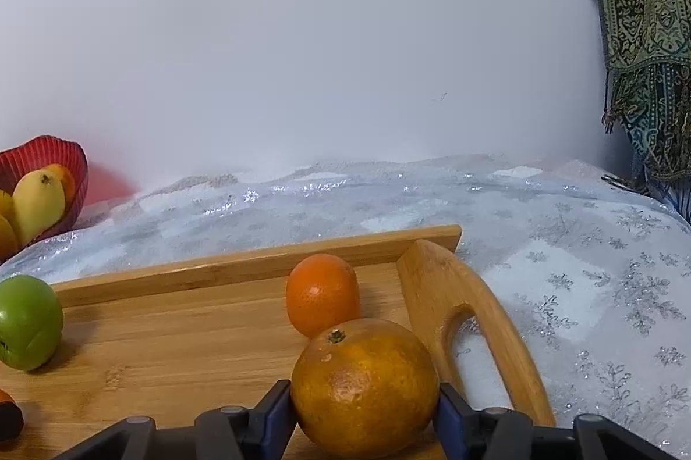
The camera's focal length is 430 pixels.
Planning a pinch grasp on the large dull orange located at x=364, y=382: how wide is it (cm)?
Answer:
About 4.3 cm.
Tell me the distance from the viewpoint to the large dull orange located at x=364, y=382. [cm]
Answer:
About 11.7 cm.
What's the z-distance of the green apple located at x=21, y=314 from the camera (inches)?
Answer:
About 7.6 in.
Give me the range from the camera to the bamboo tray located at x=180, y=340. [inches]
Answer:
About 9.0 in.
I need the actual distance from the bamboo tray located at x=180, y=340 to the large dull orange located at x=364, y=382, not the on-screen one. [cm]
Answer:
About 15.3 cm.
